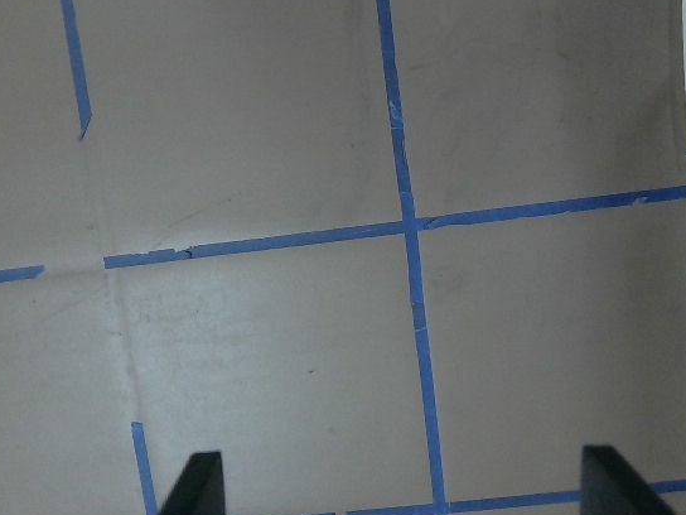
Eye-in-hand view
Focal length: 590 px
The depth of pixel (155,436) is 50 cm.
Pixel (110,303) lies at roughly 49 cm from the camera.
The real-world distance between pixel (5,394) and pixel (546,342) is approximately 45 cm.
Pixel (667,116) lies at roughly 44 cm from the camera.
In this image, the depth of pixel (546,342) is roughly 47 cm.
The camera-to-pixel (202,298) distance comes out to 48 cm.
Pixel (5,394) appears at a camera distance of 50 cm.
